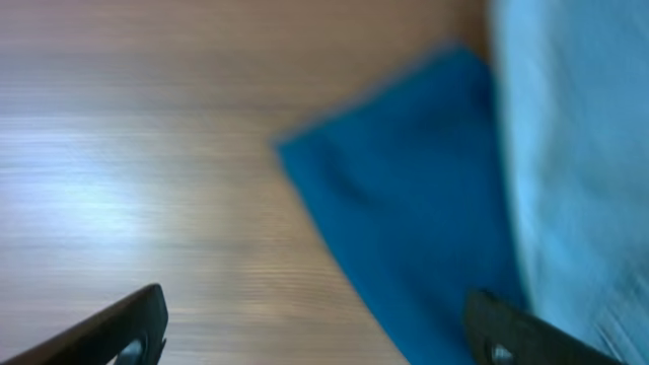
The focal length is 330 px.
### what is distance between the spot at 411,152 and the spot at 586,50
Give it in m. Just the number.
0.117

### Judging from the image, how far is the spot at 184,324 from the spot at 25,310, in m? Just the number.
0.111

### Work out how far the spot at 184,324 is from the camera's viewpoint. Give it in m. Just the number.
0.227

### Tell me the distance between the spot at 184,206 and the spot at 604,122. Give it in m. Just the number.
0.270

